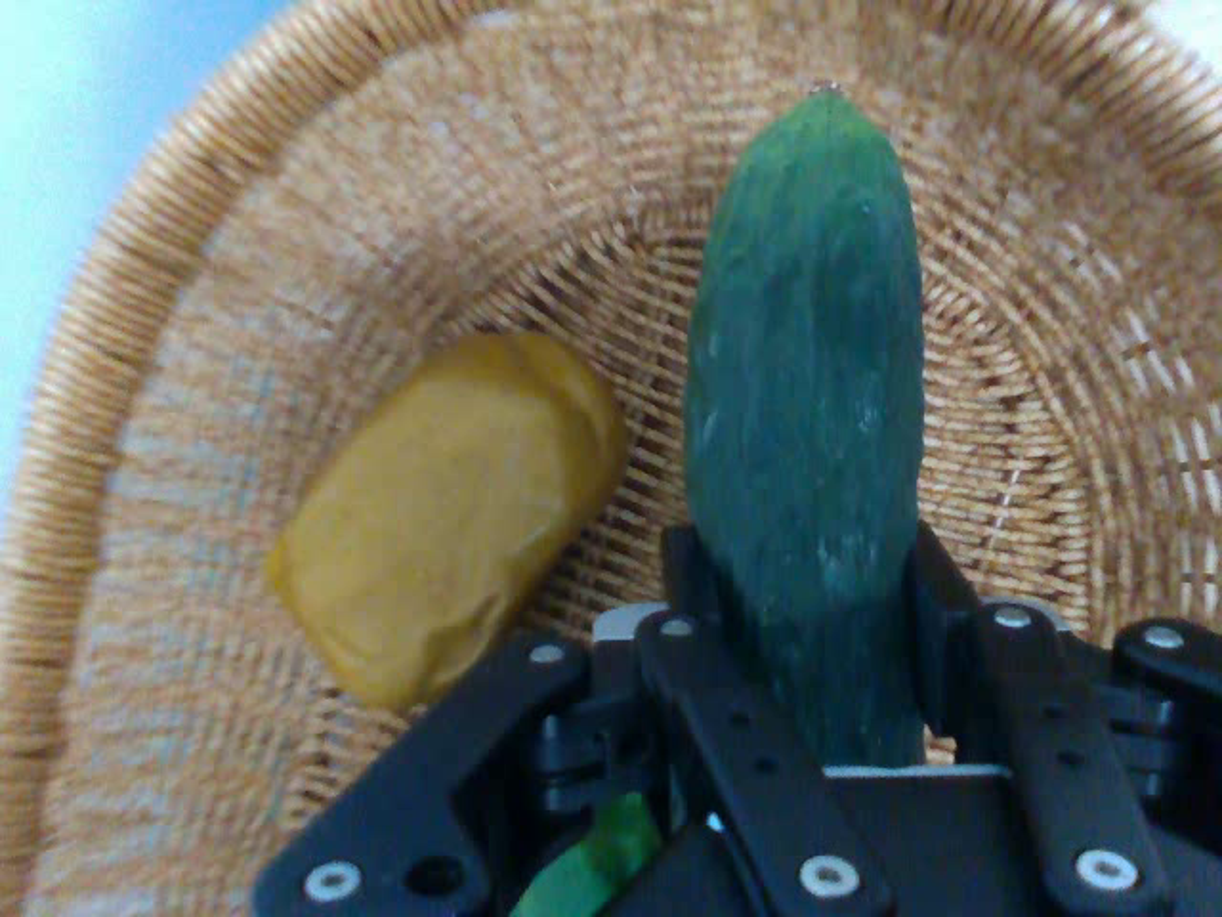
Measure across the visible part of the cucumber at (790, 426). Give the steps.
Actual span ≈ 3.5 cm
Endpoints: (686, 426), (923, 426)
Span in the image = 923 - 686 = 237 px
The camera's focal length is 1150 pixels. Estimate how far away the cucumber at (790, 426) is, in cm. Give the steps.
Depth = focal length · actual span / span in the image = 1150 · 3.5 / 237 = 17.0 cm
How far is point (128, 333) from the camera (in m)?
0.24
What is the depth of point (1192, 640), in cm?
14.7
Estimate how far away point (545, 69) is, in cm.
25.2
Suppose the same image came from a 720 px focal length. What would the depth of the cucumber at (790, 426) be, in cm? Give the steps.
Depth = focal length · actual span / span in the image = 720 · 3.5 / 237 = 10.6 cm
